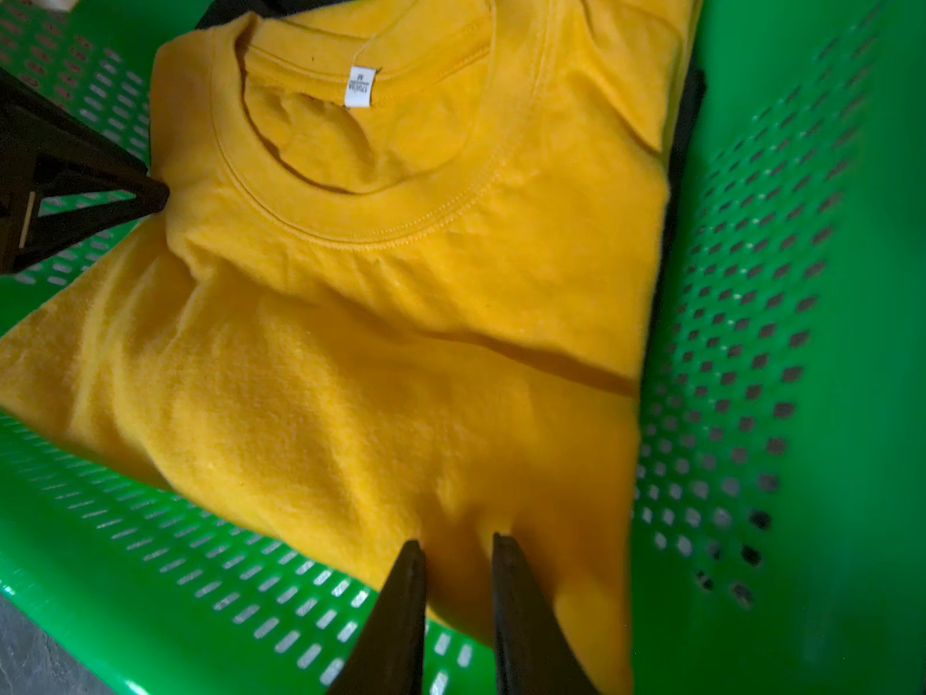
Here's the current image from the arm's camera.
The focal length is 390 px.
Input: What's the left-right and up-down distance between where the gripper is pointing and the green basket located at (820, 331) in centimetres? Reply in plain English.
Output: Shift 7.7 cm right and 5.3 cm up.
Input: would 2.3 cm of forward travel leave the gripper short of the green basket
Output: nope
